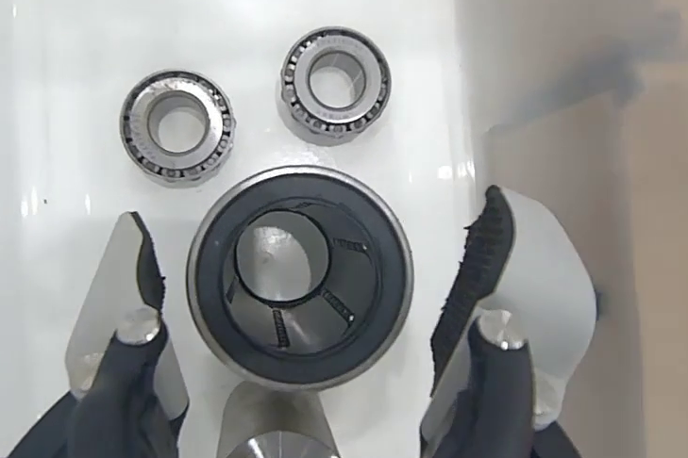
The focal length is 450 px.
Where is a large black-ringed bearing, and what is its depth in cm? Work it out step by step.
Pixel: (368, 252)
Opposite edges: (299, 167), (299, 388)
Span in the image = 388 − 167 = 221 px
Real span ≈ 5.1 cm
Depth = focal length × real span / span in the image = 450 × 5.1 / 221 = 10.4 cm
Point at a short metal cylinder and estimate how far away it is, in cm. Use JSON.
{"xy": [276, 456], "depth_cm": 11.7}
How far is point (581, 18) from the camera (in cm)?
11.8
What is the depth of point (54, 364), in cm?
16.1
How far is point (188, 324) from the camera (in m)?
0.165
